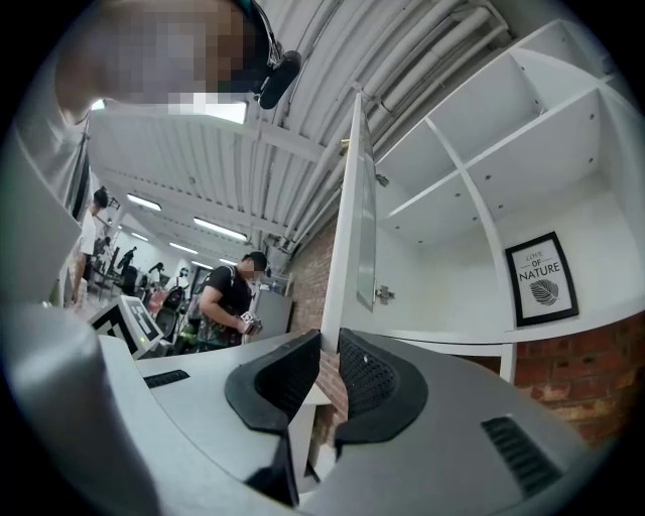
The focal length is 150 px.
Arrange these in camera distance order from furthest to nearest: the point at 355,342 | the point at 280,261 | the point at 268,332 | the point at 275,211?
1. the point at 280,261
2. the point at 275,211
3. the point at 268,332
4. the point at 355,342

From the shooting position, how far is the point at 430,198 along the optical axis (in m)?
0.314

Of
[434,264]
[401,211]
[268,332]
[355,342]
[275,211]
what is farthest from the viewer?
[275,211]

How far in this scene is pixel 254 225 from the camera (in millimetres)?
2871

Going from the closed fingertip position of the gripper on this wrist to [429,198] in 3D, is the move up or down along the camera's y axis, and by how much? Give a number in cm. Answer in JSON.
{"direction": "up", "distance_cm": 19.5}

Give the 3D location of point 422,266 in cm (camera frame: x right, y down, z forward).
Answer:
(34.9, 3.5, 50.4)

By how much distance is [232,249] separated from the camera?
155.86 inches

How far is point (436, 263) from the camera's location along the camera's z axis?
46.3 centimetres

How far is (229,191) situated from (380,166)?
8.826 feet

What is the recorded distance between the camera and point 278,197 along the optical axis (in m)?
2.279

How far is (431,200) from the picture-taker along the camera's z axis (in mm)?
319

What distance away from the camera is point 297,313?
2.020m

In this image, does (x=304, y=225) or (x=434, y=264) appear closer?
(x=434, y=264)

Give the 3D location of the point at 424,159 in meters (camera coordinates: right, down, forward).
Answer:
(0.373, -0.372, 0.467)

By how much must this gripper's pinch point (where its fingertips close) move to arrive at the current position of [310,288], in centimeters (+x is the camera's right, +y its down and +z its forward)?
(-19.0, 33.4, 172.0)

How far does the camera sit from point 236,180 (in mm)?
2019

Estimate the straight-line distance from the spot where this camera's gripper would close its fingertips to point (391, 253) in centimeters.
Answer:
39.8

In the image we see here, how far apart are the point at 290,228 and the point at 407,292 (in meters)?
2.099

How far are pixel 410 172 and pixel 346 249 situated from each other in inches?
24.77

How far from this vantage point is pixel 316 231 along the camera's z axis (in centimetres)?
234.3

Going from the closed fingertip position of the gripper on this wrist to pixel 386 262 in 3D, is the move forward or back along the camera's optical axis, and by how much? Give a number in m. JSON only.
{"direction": "forward", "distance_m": 0.318}

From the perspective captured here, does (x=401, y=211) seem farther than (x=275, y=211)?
No

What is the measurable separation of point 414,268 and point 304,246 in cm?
245.0

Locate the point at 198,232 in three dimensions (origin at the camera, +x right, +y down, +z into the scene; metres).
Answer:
(-3.563, -0.682, 3.453)

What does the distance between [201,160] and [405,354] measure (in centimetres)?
288.6

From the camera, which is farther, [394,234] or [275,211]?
[275,211]

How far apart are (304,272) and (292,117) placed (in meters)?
1.945
